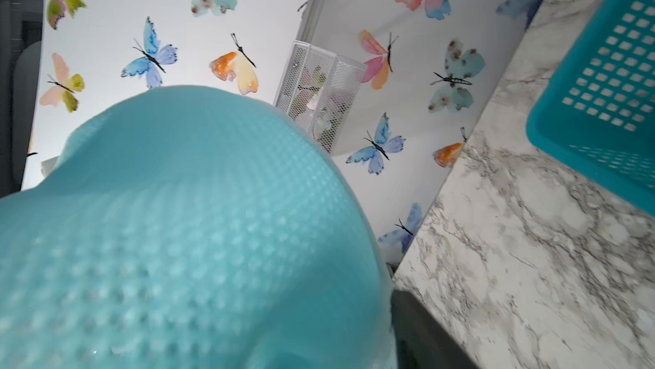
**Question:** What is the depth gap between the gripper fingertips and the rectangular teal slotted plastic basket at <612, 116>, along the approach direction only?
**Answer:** 228 mm

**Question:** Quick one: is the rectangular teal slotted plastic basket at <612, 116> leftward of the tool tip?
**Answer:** No

